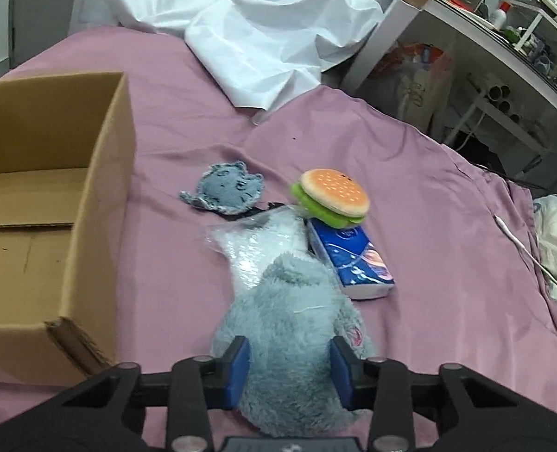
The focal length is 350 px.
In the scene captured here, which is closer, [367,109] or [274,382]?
[274,382]

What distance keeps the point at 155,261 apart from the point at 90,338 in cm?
11.7

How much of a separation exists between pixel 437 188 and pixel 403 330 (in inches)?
10.16

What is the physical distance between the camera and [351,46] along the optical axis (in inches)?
23.42

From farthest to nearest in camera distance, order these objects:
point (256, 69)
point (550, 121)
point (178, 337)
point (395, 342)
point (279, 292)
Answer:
point (550, 121), point (256, 69), point (395, 342), point (178, 337), point (279, 292)

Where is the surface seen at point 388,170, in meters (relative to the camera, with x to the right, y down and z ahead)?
(0.133, -0.069, 0.406)

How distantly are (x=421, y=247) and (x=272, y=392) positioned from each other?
262 millimetres

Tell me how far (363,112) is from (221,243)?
0.34 meters

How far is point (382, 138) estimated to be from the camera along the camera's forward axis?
0.46m

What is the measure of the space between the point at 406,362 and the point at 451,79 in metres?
0.81

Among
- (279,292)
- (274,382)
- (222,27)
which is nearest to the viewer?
(274,382)

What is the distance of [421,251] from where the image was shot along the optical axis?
1.101 feet

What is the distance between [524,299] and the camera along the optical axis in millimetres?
363

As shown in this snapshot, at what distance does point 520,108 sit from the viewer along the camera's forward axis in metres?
0.79

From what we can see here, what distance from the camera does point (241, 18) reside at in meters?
0.57

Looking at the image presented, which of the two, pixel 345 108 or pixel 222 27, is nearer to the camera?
pixel 345 108

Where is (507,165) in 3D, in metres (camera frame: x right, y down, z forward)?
(0.758, -0.222, 0.961)

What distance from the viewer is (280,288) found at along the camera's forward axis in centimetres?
16.3

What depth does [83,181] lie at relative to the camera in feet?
0.87

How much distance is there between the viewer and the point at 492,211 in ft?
1.56

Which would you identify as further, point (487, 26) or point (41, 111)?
point (487, 26)

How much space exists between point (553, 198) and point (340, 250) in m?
0.52

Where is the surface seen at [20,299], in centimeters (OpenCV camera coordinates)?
(-18.2, 4.5, 18.8)
